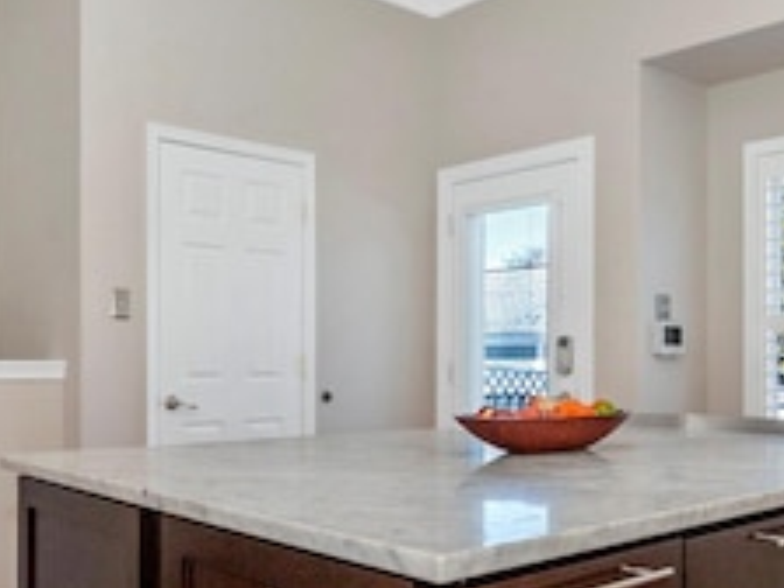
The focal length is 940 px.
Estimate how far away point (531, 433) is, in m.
1.979
